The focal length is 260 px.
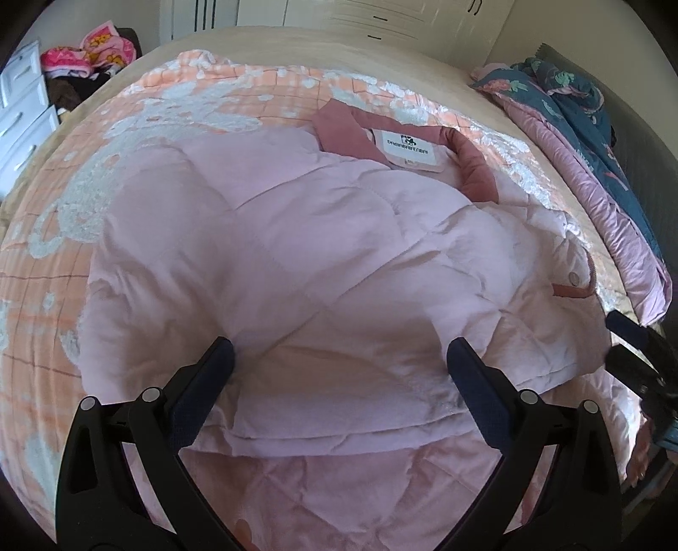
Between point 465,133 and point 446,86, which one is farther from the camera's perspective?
point 446,86

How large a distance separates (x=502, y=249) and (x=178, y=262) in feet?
0.623

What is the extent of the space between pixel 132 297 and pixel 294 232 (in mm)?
86

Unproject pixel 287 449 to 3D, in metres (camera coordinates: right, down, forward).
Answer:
(-0.021, 0.074, 0.088)

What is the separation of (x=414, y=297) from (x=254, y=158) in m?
0.122

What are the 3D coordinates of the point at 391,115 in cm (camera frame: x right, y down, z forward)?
(9.0, -26.3, 38.4)

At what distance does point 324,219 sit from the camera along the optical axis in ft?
0.427

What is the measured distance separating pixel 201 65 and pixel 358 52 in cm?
62.2

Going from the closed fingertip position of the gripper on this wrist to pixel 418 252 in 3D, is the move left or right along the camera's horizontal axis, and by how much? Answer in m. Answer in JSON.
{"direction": "right", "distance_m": 0.041}

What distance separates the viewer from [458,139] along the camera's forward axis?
0.305 metres

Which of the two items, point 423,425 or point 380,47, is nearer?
point 423,425

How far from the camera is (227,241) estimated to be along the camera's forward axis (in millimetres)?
116

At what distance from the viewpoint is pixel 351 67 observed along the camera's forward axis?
531 millimetres

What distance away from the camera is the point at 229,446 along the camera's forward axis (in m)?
0.087

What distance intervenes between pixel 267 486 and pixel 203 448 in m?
0.039

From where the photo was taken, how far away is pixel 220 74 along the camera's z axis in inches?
13.28

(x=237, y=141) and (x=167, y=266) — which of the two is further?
(x=237, y=141)

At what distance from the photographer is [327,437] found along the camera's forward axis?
0.290 feet

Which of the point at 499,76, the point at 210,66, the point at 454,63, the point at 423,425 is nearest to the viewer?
the point at 423,425

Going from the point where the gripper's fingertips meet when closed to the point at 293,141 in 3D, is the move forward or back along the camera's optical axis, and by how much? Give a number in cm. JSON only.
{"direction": "forward", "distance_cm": 9.5}

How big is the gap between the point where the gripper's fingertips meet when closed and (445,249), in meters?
0.075

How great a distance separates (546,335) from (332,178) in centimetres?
17.4

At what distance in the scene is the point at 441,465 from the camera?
4.60 inches

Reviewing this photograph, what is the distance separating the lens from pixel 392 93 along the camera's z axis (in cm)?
42.5

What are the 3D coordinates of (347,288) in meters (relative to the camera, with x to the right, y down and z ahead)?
(0.004, 0.008, 0.115)

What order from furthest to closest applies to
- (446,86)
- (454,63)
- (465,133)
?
(454,63), (446,86), (465,133)

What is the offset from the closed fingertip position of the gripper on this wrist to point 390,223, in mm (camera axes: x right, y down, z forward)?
(28, -60, 6)
